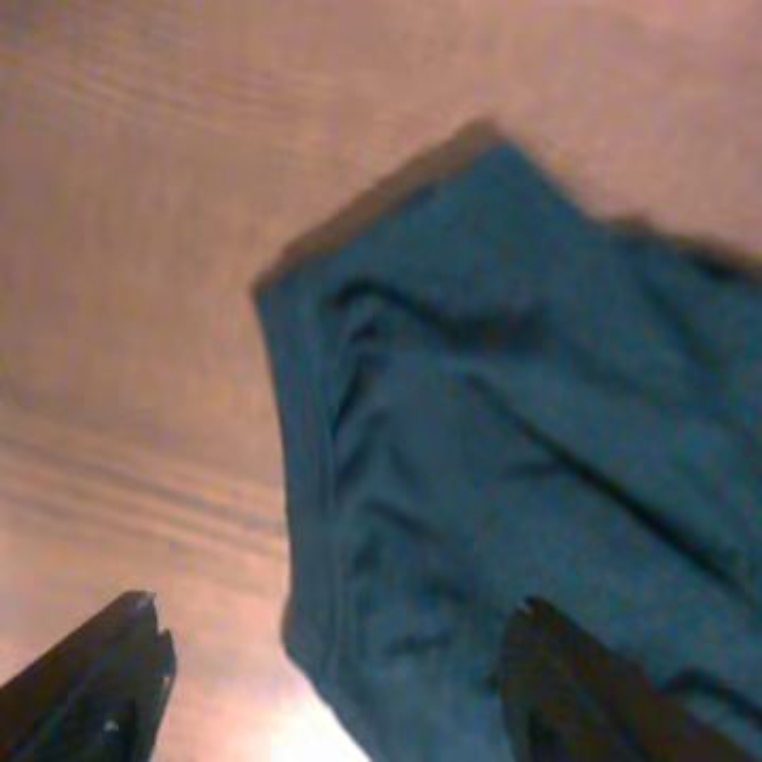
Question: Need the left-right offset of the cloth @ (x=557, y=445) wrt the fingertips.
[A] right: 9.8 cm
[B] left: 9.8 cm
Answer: [A] right: 9.8 cm

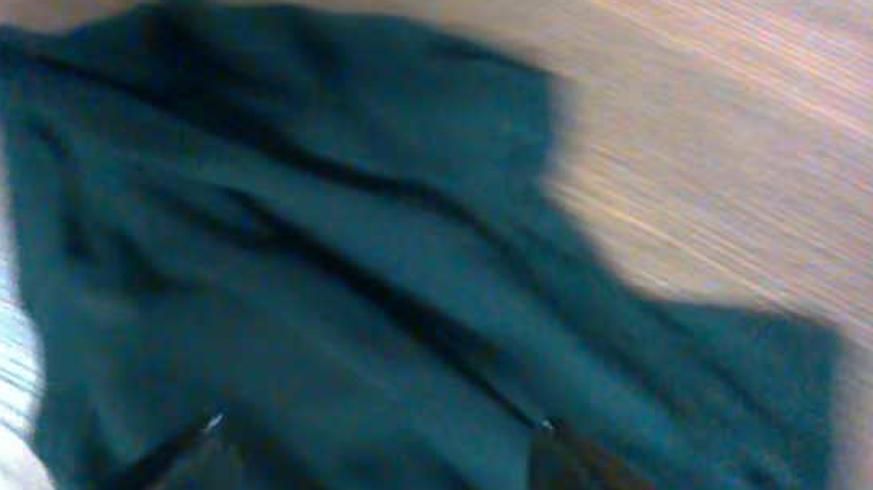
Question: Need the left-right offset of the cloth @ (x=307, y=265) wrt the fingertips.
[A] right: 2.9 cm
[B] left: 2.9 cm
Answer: [B] left: 2.9 cm

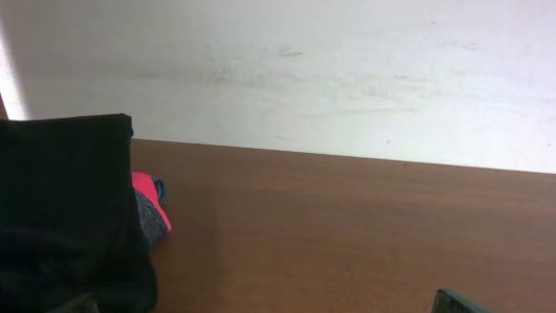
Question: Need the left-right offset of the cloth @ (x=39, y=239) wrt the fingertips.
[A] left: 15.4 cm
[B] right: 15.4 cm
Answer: [A] left: 15.4 cm

